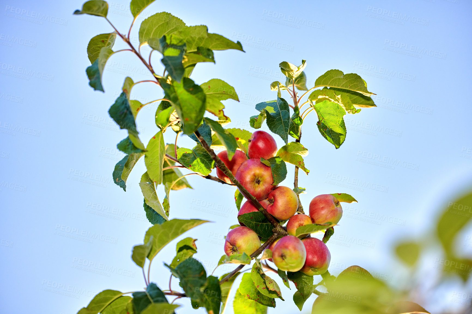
Question: Could you estimate how far the apple cluster is from the camera in cm? Return JSON.
Answer: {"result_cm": 50.8}

Question: How wide do my fingers need to spread to hold the ripe apple at (256, 178) in cm? Return JSON.
Answer: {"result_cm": 5.9}

Question: How much is the width of the apple cluster in cm? Return JSON.
Answer: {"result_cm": 17.6}

